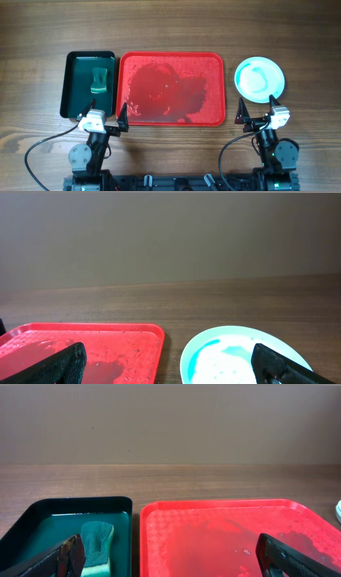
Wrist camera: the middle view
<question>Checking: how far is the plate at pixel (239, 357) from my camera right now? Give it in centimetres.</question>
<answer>29.2 centimetres</answer>
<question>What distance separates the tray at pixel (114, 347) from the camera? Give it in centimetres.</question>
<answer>35.6 centimetres</answer>
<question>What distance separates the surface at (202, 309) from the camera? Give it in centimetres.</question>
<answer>44.9 centimetres</answer>
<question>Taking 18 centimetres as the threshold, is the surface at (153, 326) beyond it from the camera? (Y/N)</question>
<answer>Y</answer>
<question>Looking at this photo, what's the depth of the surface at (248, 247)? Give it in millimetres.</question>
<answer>549 millimetres</answer>
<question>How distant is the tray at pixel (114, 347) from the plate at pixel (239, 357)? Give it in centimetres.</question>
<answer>24.0 centimetres</answer>
